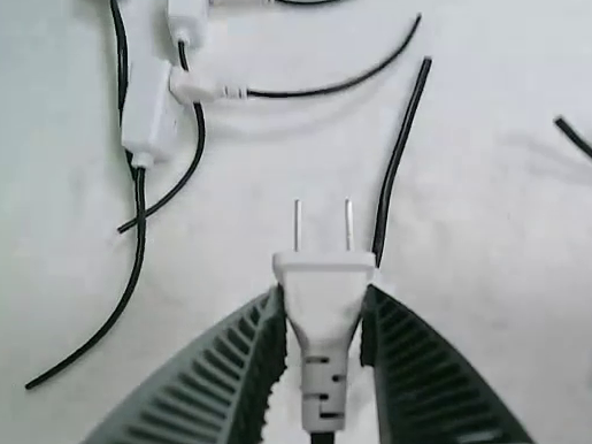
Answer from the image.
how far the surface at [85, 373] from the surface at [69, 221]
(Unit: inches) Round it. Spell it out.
three inches
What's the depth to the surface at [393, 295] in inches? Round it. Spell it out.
ten inches
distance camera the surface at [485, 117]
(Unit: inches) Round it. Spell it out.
ten inches
